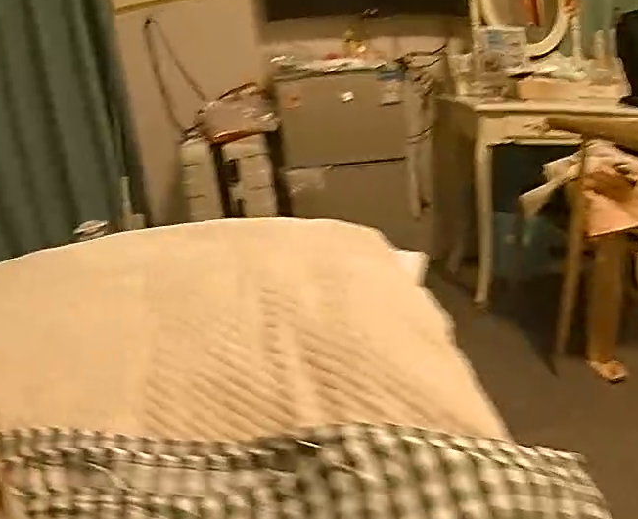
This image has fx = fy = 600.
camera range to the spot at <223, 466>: 40.6 centimeters
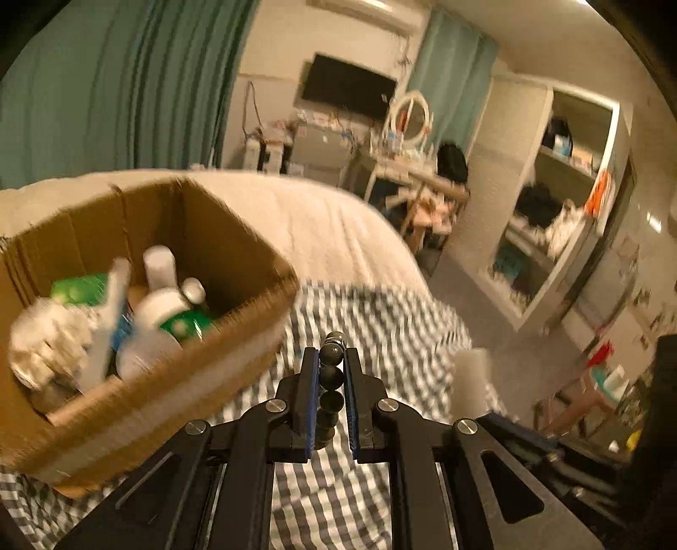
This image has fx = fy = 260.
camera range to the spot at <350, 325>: 37.0 centimeters
